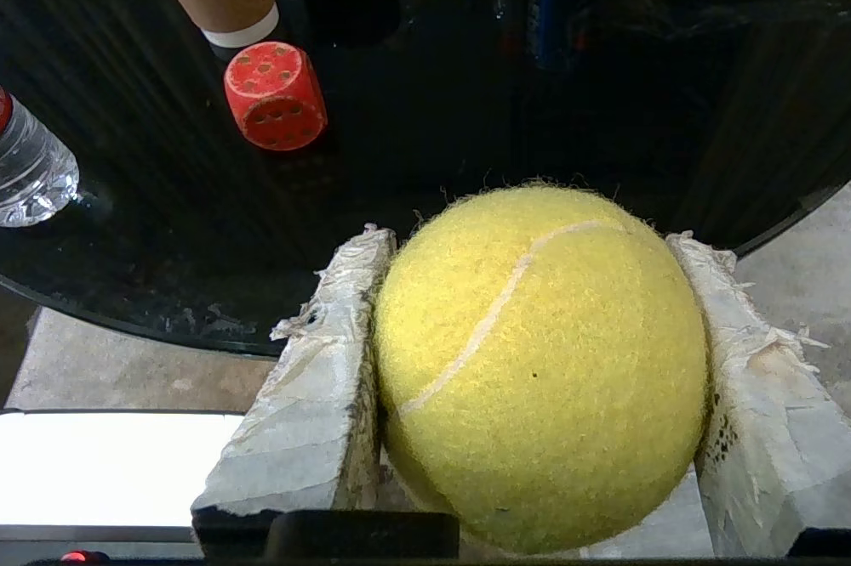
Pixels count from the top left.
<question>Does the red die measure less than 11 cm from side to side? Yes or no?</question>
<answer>yes</answer>
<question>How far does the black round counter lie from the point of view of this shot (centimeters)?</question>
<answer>35.4 cm</answer>
